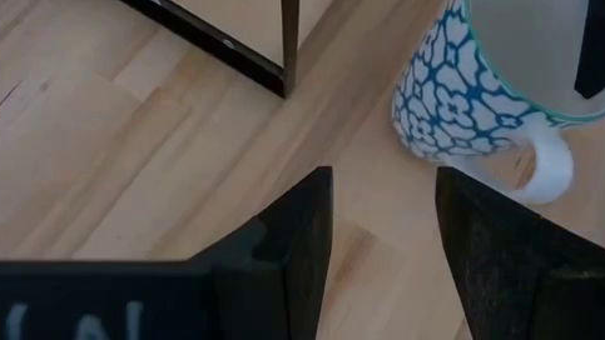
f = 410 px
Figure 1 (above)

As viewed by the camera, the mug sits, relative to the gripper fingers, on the right.
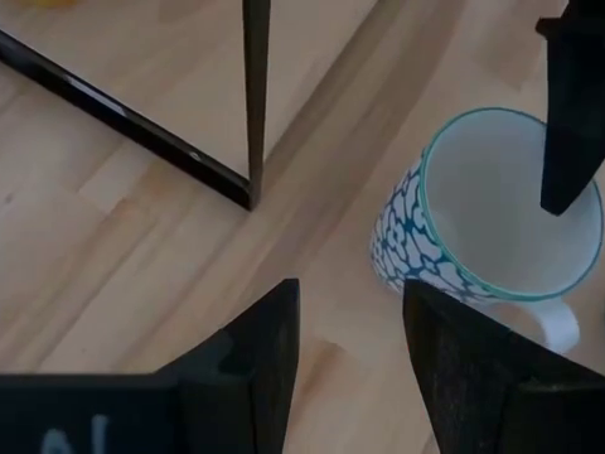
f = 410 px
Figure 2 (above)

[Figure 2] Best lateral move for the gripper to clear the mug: left.
